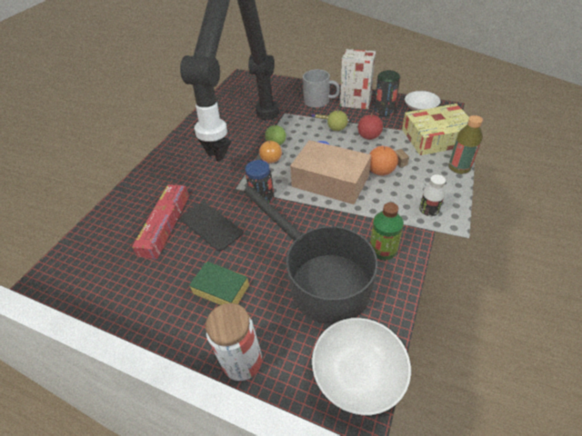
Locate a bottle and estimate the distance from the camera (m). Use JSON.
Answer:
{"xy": [466, 146], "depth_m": 0.932}

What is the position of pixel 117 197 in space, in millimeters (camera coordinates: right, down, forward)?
(-459, -54, 1018)

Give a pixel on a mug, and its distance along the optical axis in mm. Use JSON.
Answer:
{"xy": [318, 89], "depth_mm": 1205}

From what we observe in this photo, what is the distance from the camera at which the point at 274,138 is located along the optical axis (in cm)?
108.3

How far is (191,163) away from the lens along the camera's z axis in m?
1.09

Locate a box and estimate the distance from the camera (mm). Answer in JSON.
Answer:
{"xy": [434, 128], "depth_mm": 1033}

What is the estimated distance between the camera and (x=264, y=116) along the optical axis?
1205 mm

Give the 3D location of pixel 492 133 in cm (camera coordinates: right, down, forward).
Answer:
(118.9, -49.7, 226.8)

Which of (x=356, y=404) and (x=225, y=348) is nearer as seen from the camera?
(x=225, y=348)

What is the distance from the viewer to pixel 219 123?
0.86m

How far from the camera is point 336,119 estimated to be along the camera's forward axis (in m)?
1.11

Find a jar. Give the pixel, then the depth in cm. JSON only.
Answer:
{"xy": [234, 341], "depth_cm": 56.7}

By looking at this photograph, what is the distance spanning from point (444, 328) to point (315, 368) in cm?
101.2

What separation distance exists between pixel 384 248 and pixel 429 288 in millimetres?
918

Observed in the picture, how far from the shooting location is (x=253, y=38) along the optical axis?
1018mm

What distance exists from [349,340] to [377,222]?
23.6 centimetres

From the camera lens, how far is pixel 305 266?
826 mm

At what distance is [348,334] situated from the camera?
2.313 feet

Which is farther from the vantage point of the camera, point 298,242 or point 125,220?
point 125,220

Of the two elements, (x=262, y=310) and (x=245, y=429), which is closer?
(x=245, y=429)

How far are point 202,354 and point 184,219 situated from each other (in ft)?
1.15
